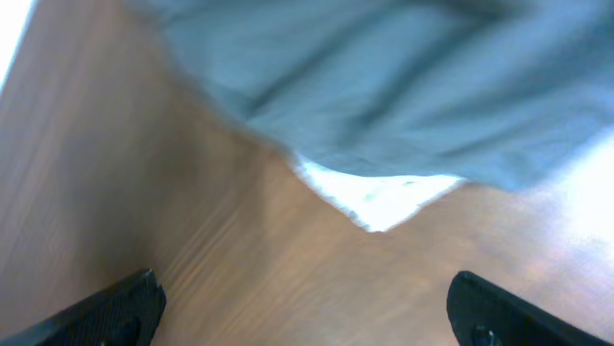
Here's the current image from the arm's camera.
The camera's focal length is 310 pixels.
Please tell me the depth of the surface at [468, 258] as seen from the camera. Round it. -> approx. 27 centimetres
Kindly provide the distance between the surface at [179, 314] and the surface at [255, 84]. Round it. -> approx. 30 centimetres
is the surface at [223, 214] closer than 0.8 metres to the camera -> yes
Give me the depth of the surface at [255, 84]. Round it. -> approx. 31 centimetres
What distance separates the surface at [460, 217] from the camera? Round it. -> approx. 27 centimetres
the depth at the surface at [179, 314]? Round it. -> approx. 39 centimetres
